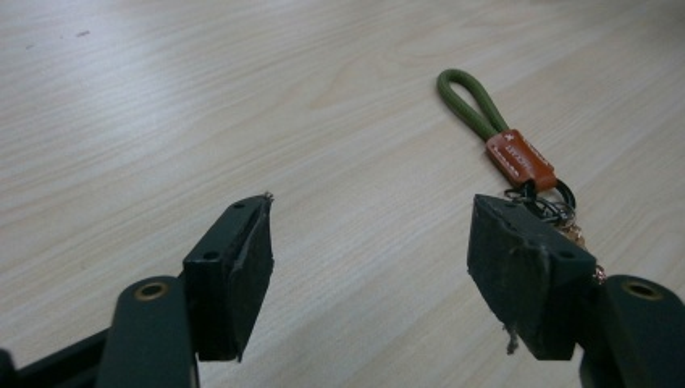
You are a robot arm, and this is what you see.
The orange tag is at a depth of seven inches.
